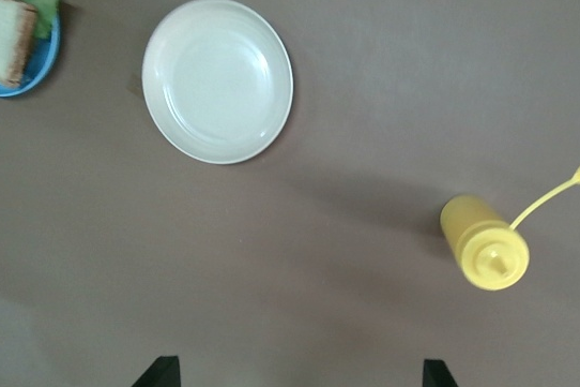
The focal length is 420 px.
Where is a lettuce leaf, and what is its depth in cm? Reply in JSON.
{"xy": [41, 1], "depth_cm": 53.2}
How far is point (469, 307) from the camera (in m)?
0.57
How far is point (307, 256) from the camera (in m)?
0.59
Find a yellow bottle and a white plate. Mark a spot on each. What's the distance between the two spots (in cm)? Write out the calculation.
Yellow bottle: at (490, 251), depth ≈ 38.6 cm
White plate: at (216, 69), depth ≈ 53.7 cm
Difference across the image ≈ 37.4 cm
Depth difference = 53.7 - 38.6 = 15.1 cm
Straight-line distance = √(difference across the image² + depth difference²) = √(37.4² + 15.1²) = 40.3 cm
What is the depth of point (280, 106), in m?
0.53
